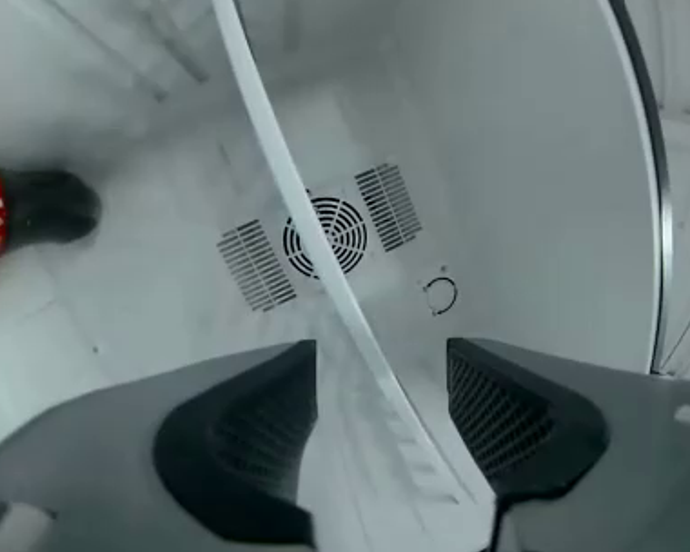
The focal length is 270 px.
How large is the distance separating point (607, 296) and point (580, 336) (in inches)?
2.03

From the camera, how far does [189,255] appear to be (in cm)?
24.4

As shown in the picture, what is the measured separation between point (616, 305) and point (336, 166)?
0.248m

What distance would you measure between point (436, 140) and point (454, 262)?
135 millimetres

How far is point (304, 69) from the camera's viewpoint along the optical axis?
7.82 inches

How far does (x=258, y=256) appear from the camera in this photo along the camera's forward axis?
0.253 metres

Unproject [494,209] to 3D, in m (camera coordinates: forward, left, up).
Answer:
(0.196, -0.121, 0.050)

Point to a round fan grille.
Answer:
(325, 236)

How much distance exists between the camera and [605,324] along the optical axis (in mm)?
145

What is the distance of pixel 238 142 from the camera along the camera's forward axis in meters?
0.218

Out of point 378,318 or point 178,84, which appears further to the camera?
point 378,318

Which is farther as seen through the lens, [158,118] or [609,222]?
[158,118]

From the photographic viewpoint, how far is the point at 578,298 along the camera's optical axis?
15.9 centimetres

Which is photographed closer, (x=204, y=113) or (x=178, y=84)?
(x=178, y=84)

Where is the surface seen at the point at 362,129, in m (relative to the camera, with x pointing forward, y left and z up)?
(0.230, -0.013, 0.135)

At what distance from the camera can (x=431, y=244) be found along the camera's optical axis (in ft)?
0.909

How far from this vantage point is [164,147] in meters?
0.210

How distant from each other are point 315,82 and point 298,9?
0.078 metres
